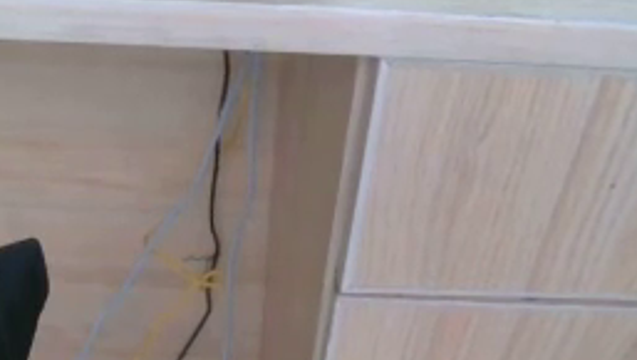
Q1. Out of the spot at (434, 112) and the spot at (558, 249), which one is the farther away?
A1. The spot at (558, 249).

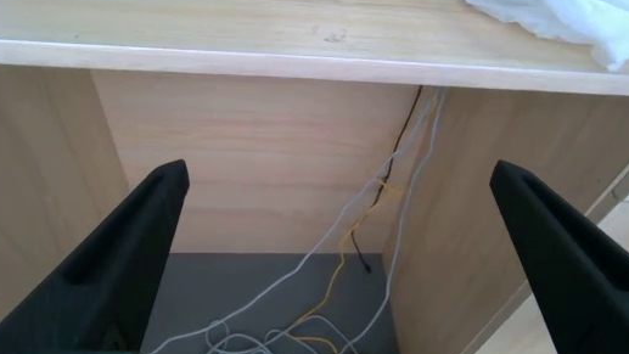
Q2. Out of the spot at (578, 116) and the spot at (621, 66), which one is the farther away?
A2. The spot at (578, 116).

